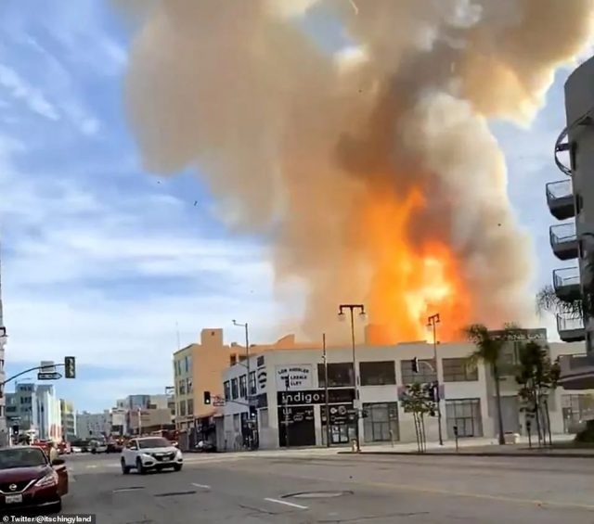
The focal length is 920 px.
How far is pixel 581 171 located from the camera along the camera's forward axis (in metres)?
55.0

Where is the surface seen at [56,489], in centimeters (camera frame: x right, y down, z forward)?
(-479, 453, 1823)

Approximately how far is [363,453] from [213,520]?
39.2 meters

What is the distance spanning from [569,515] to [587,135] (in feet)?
144

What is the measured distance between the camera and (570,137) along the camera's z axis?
2190 inches

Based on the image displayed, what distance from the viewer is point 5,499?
17.4 m

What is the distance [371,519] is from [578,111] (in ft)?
145

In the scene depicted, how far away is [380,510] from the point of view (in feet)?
52.0

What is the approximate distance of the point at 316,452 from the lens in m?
64.2

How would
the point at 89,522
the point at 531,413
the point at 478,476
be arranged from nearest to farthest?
1. the point at 89,522
2. the point at 478,476
3. the point at 531,413

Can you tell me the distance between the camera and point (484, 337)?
54.2 m

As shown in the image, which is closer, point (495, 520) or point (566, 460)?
point (495, 520)

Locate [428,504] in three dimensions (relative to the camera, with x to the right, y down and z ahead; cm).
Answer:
(235, 434, 1641)

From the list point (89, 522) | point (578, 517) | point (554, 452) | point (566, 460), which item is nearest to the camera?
point (578, 517)

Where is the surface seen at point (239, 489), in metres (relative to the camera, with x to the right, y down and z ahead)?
(-1.47, 5.87, 23.64)

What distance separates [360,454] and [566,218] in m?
22.3

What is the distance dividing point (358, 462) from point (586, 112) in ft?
85.7

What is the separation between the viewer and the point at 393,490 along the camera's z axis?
66.3ft

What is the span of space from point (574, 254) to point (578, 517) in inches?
1940

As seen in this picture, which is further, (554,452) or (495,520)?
(554,452)

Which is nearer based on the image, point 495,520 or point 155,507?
point 495,520

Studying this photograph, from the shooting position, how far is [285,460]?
46812mm

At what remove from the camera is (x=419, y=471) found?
27984 mm
